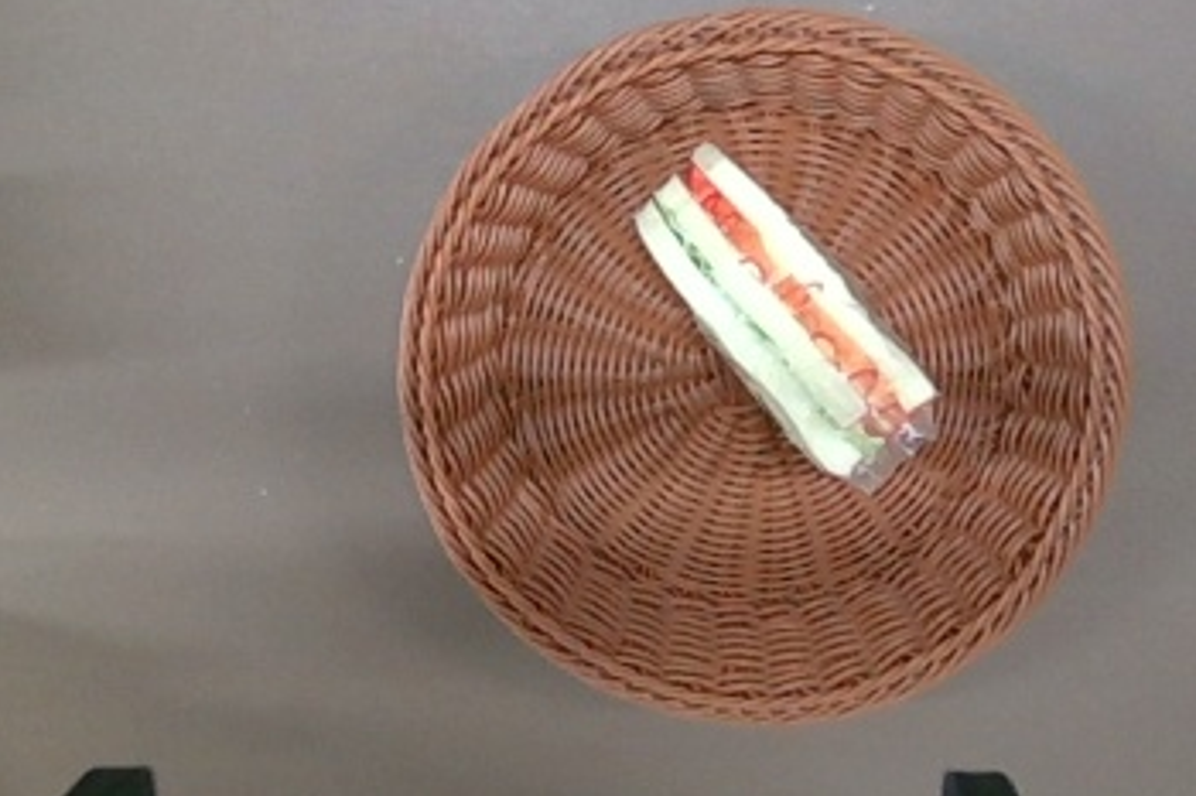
If the camera turned toward the sandwich seen at (787,312) and badly overshot, from which edge of the view would the sandwich seen at (787,312) leave, left or right?
left
Which would more easily pass through a narrow gap, the sandwich seen at (787,312) or the round reddish-brown wicker basket seen at (548,486)?
the sandwich
If I'm setting the sandwich seen at (787,312) down, will it need less room than the round reddish-brown wicker basket seen at (548,486)?
yes
